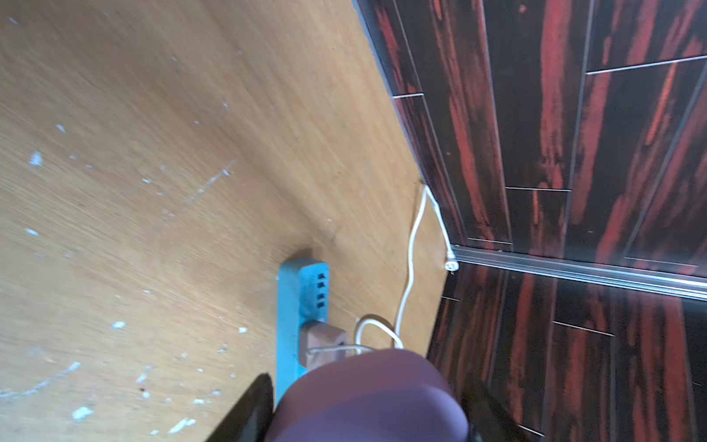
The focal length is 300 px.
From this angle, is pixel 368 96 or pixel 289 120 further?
pixel 368 96

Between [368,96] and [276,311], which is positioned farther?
[368,96]

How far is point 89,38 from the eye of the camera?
186mm

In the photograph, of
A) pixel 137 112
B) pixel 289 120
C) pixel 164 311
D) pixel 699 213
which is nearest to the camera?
pixel 137 112

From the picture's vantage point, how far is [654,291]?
65.5cm

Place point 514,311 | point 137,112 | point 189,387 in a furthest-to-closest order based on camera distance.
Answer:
1. point 514,311
2. point 189,387
3. point 137,112

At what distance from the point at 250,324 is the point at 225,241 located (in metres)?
0.085

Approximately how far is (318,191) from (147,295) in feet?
0.660

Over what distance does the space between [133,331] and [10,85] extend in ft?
0.507

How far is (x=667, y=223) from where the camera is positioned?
1.708 feet

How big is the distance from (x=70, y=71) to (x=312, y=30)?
0.235m

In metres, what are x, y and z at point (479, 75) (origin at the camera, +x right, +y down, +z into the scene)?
(0.183, -0.198, 0.423)

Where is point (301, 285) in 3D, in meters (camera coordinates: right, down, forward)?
(-0.054, 0.063, 0.310)

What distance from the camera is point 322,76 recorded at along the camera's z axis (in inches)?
14.20

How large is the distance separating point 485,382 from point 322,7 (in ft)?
2.525

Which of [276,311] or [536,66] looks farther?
[536,66]

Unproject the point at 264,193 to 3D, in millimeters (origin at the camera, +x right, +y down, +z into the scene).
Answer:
(-90, -26, 301)

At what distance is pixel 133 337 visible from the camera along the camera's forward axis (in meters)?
0.218

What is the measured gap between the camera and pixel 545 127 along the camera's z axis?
0.453 m

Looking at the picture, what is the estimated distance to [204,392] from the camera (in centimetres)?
26.4

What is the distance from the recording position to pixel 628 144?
425 millimetres

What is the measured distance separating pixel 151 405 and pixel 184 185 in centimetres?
16.0

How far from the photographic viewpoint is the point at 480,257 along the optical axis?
84.0 cm
